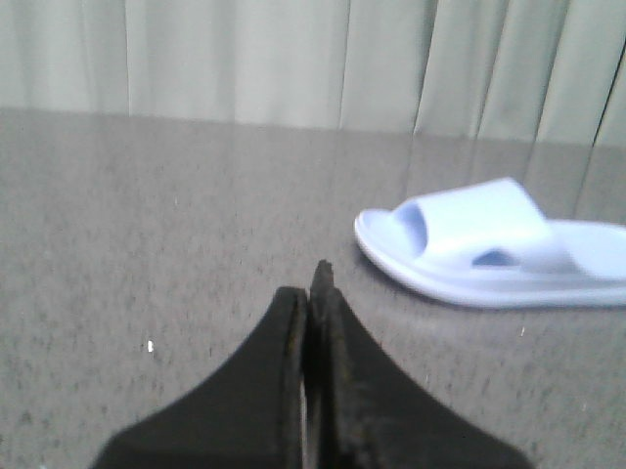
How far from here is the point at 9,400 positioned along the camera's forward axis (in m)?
0.23

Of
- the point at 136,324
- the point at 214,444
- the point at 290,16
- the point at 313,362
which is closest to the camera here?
the point at 214,444

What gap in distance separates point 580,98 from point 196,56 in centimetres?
58.2

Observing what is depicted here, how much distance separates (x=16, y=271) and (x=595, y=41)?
2.533ft

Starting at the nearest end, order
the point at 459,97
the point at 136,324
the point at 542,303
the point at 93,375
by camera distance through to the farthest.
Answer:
the point at 93,375 → the point at 136,324 → the point at 542,303 → the point at 459,97

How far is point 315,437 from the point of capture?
8.7cm

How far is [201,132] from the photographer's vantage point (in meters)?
0.69

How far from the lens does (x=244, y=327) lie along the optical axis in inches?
11.21

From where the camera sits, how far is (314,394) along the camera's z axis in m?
0.09

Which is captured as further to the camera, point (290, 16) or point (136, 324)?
point (290, 16)

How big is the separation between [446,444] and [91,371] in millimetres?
234

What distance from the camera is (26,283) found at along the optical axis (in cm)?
31.4

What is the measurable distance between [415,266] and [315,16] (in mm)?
476

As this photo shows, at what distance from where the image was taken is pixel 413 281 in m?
0.33

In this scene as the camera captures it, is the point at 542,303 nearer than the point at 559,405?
No

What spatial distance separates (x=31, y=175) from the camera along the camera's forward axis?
0.49m

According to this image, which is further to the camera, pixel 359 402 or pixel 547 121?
pixel 547 121

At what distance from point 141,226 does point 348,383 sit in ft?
1.19

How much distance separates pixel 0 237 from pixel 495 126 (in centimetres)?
67.0

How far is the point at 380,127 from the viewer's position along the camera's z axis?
0.75 meters

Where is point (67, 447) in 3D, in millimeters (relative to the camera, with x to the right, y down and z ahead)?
(-104, 99, 204)

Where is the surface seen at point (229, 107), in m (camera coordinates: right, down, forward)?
(-0.129, -0.161, 0.736)

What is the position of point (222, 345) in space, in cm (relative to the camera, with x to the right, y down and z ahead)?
(-5.1, 7.4, 26.9)
